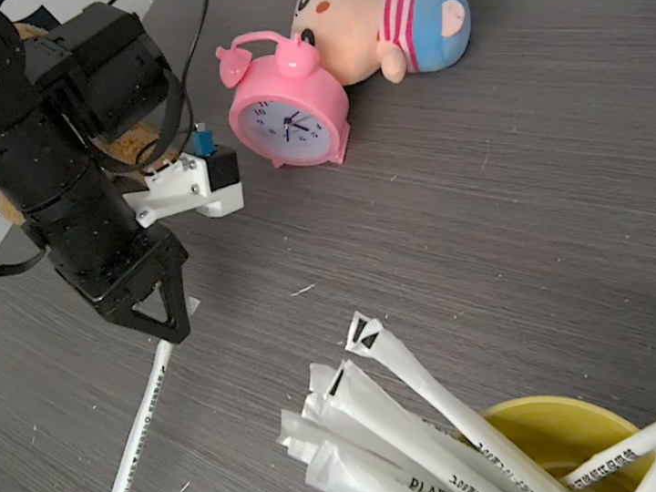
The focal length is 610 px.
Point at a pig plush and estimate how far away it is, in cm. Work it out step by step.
Pixel: (398, 26)
Edges: (291, 26), (469, 14)
Span in the image = √((469 - 291)² + (26 - 14)²) = 178 px
True span ≈ 16.0 cm
Distance from the camera = focal length · true span / span in the image = 610 · 16.0 / 178 = 54.8 cm
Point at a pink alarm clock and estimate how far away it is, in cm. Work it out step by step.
Pixel: (289, 102)
Edges: (231, 110), (342, 88)
Span in the image = √((342 - 231)² + (110 - 88)²) = 113 px
True span ≈ 9.9 cm
Distance from the camera = focal length · true span / span in the image = 610 · 9.9 / 113 = 53.4 cm
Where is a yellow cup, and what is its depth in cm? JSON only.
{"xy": [562, 428], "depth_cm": 27.3}
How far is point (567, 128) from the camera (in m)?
0.506
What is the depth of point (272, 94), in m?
0.514
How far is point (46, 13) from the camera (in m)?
0.785
